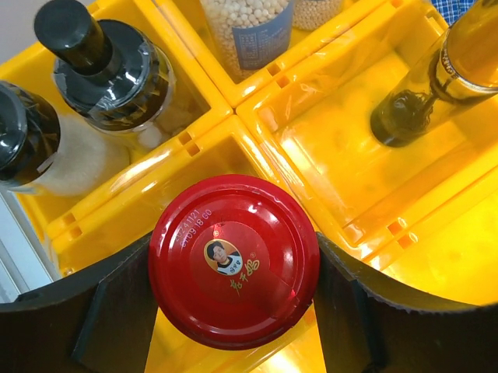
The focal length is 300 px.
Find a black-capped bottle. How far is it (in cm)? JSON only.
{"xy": [114, 78], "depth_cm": 15.5}
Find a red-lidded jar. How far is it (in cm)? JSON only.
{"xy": [234, 258], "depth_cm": 11.2}
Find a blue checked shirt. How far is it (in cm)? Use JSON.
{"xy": [450, 13], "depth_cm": 25.4}
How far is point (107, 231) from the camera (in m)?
0.201
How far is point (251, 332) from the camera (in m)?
0.110
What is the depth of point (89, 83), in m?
0.155
